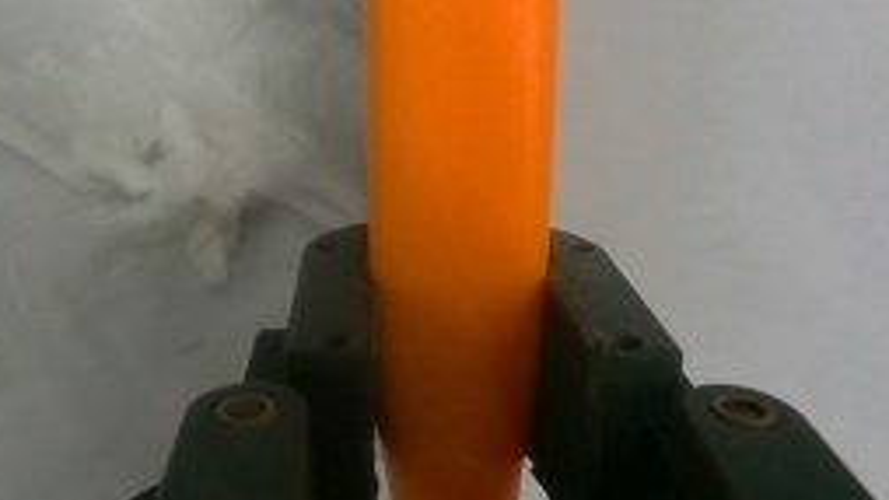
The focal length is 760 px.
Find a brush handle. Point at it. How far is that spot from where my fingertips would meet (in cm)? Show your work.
Where the fingertips would meet: at (440, 291), depth ~ 11.2 cm
Brush handle: at (463, 180), depth ~ 8.4 cm
Forward = object depth - fingertip depth = 8.4 - 11.2 = -2.8 cm
Right of the fingertips ~ 0.0 cm
Down from the fingertips ~ -1.4 cm
Distance = sqrt(forward**2 + right**2 + down**2) = sqrt((-2.8)**2 + 0.0**2 + (-1.4)**2) = 3.1 cm
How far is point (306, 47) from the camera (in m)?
0.154
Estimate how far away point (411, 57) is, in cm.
8.2
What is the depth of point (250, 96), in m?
0.155
